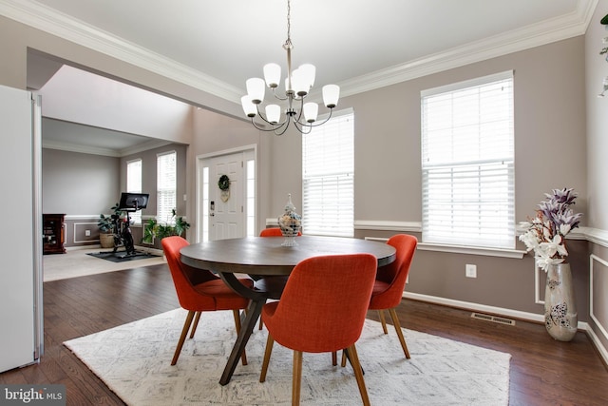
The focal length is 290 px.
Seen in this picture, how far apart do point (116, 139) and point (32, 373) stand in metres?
6.18

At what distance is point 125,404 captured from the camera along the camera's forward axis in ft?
4.97

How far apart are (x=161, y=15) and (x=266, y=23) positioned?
872 mm

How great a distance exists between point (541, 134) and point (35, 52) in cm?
437

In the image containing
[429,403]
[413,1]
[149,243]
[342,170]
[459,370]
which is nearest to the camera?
[429,403]

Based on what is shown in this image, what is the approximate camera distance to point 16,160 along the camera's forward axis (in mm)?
1851

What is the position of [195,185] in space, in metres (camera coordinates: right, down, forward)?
(-2.19, -0.34, 5.78)

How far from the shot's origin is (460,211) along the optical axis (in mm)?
2969

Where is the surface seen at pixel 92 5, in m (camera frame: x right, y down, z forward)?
(-1.69, -1.58, 2.29)

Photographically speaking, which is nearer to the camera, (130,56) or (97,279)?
(130,56)

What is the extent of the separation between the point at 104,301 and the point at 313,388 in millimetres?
2762

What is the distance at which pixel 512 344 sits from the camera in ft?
7.09

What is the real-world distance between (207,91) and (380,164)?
2.33 m

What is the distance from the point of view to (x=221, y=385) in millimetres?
1668

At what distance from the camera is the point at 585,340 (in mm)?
2221

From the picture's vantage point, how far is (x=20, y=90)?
1.88 m

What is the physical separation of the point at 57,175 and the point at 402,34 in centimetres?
847

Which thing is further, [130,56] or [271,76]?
[130,56]

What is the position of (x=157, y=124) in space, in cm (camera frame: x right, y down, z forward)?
(-283, -152, 552)

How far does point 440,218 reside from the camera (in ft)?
10.1

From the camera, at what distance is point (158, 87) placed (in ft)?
10.2

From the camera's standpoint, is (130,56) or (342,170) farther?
(342,170)

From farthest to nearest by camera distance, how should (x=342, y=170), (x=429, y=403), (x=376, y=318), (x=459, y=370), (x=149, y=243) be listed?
(x=149, y=243)
(x=342, y=170)
(x=376, y=318)
(x=459, y=370)
(x=429, y=403)
